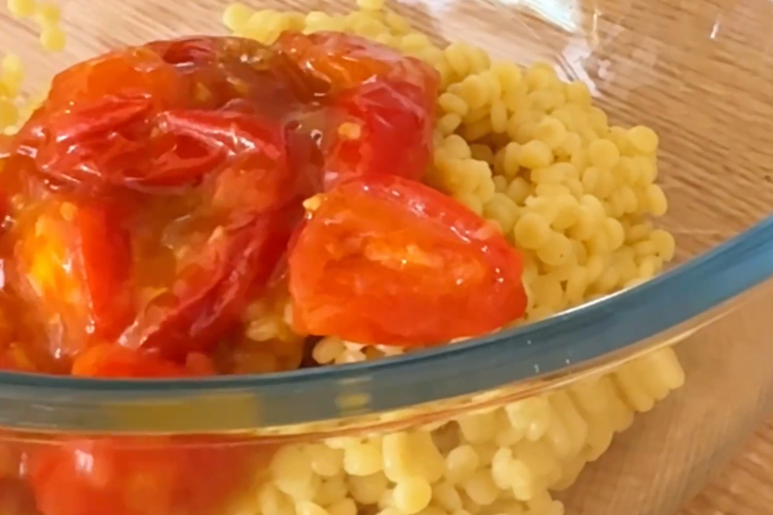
In the actual world, the halved cherry tomato located at (169, 151) is how far from the giant couscous located at (259, 280)?
1.3 inches.
Estimate the distance between the camera and the giant couscous located at (259, 280).
15.6 inches.
Give me the depth of the halved cherry tomato located at (169, 151).
16.5 inches.
